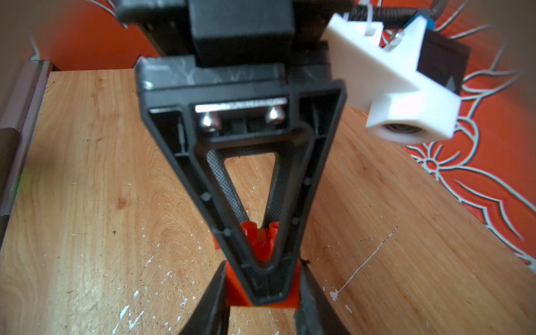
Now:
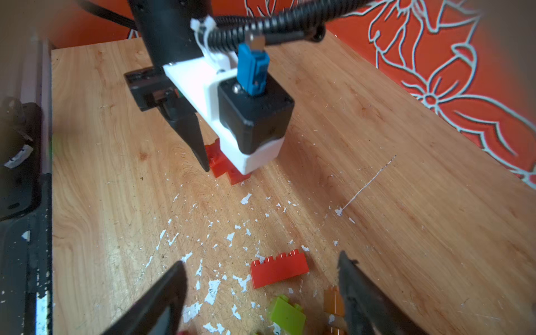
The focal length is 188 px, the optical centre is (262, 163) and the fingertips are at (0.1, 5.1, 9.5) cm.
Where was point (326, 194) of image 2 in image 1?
[321, 270]
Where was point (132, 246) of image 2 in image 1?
[83, 327]
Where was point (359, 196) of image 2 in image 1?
[358, 276]
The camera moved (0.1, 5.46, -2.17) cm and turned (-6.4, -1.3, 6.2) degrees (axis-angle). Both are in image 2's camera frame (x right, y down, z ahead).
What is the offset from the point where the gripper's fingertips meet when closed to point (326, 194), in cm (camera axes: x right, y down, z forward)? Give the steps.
Match in image 1: (321, 270)
Lens distortion: small, but non-square pixels can throw off triangulation
Depth by eye ~ 29.7 cm
Right of the camera ~ 10.1 cm
Down from the camera ~ 4.6 cm
Offset = (right, down, depth) - fingertips = (10.1, 4.6, 29.7) - (0.1, 5.1, 9.5) = (10.0, -0.5, 20.2) cm
Between the fingers? no
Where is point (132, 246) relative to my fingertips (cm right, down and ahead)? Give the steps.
Match in image 1: (83, 327)
Lens distortion: small
With the camera's turn undone = (83, 327) rotated by (6.4, 1.3, -6.2) degrees = (121, 306)
Disparity in y = 306 - 246 = 60 px
Pixels from centre = 306 - 163 = 143 px
Depth = (focal length * move down - pixels from centre * move ahead) / disparity = (188 * 5.46 - 143 * (-2.17)) / 60 = (1026.48 - (-310.31)) / 60 = 1336.79 / 60 = 22.3 cm
Right of the camera ~ -15.4 cm
Down from the camera ~ 9.2 cm
Offset = (right, down, depth) - fingertips = (-15.4, 9.2, 22.3) - (0.1, 5.1, 9.5) = (-15.5, 4.1, 12.8) cm
Between the fingers? no
